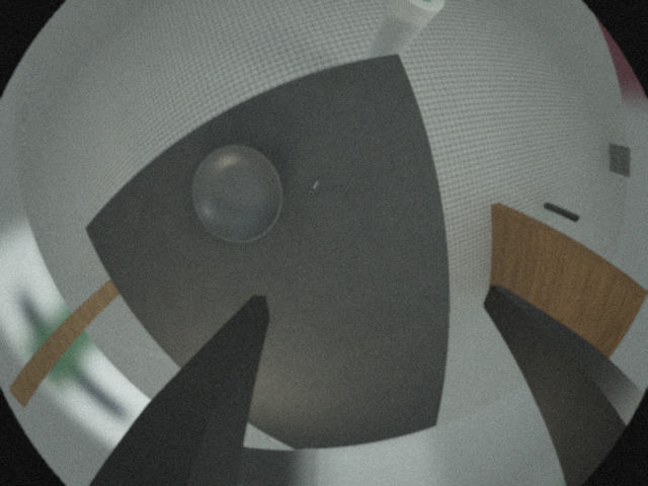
For this image, determine the depth of the bowl at (237, 193). No need to be exact. ~14 inches
For this image, determine the depth of the spot at pixel (322, 105). No need to be exact. ~12 inches
For this image, determine the depth of the spot at pixel (300, 195). No need to be exact. ~14 inches
For this image, determine the depth of the spot at pixel (290, 153). No need to be exact. ~13 inches
For this image, determine the depth of the spot at pixel (414, 383). No need to be exact. ~23 inches
